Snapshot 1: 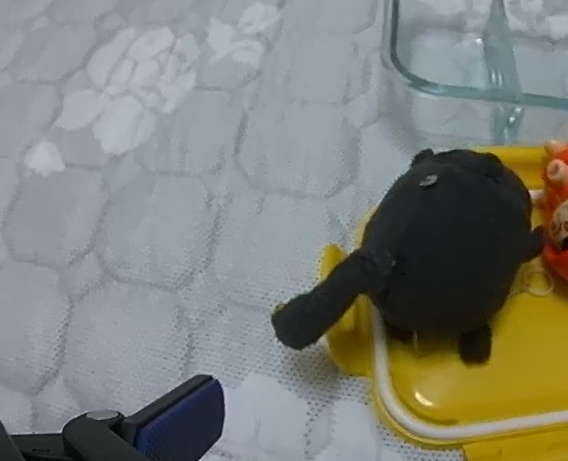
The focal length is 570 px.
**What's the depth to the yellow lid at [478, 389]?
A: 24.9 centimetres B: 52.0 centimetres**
A: 24.9 centimetres

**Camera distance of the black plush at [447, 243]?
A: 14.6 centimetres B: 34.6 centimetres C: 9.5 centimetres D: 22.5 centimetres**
D: 22.5 centimetres

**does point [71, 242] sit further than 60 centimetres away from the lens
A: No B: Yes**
A: No

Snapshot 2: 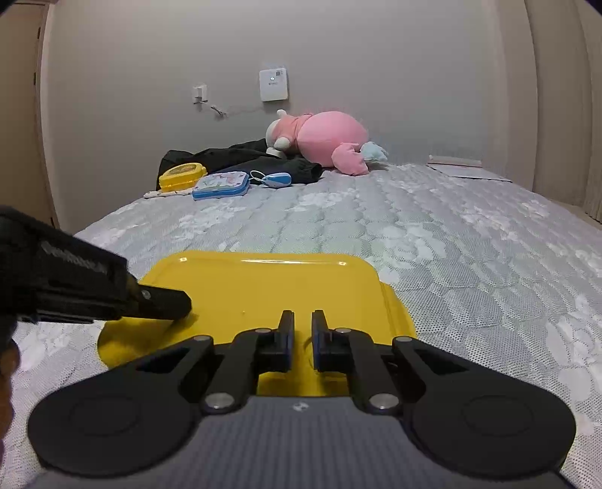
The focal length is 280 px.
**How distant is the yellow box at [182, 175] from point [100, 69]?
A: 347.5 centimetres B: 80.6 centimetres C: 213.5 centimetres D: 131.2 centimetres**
D: 131.2 centimetres

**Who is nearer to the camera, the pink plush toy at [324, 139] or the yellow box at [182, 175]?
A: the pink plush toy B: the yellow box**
B: the yellow box

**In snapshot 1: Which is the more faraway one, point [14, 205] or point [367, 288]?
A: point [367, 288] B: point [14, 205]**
B: point [14, 205]

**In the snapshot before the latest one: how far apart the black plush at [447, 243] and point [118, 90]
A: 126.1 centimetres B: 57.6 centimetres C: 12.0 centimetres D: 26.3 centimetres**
D: 26.3 centimetres

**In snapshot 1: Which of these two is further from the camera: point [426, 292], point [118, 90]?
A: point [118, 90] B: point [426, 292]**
A: point [118, 90]

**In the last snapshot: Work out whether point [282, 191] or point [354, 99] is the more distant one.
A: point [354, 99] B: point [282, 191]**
A: point [354, 99]

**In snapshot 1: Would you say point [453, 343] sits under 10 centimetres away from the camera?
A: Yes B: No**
B: No

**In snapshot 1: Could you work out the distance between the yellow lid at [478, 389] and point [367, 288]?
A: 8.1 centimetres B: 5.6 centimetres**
A: 8.1 centimetres

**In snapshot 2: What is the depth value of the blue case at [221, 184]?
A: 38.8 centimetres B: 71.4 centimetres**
B: 71.4 centimetres

